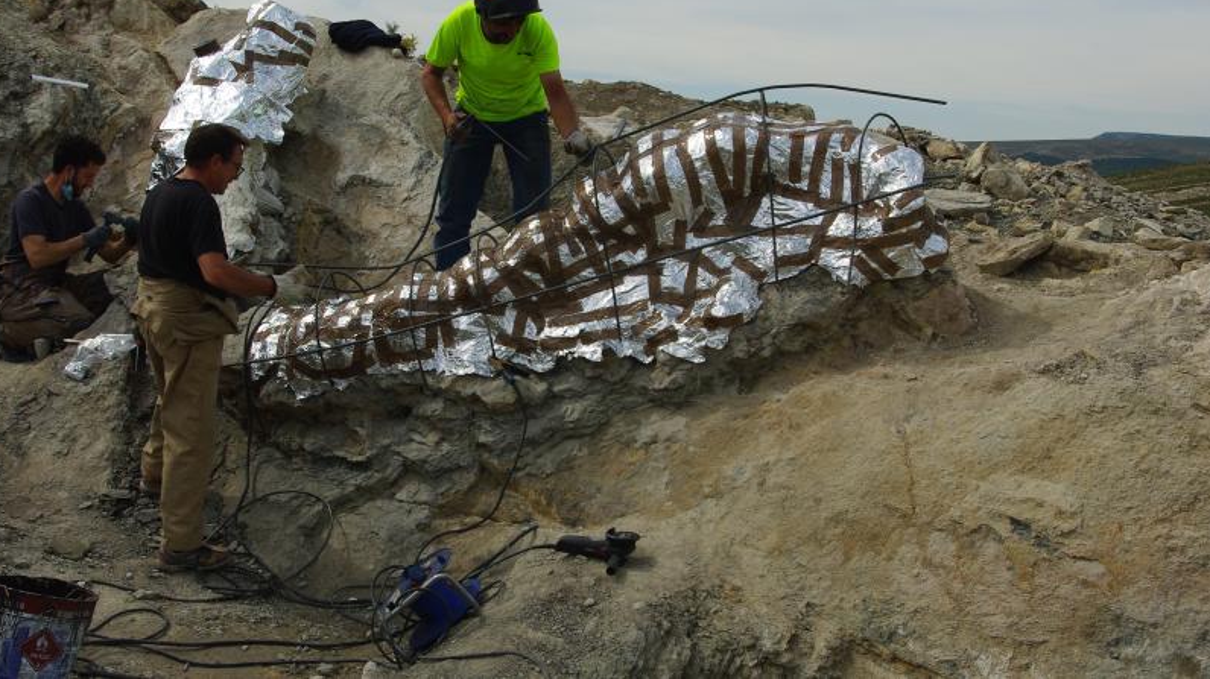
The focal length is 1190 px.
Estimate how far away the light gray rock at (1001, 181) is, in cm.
712.5
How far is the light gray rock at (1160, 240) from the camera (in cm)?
562.9
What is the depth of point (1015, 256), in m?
5.45
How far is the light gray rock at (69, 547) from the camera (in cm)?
494.9
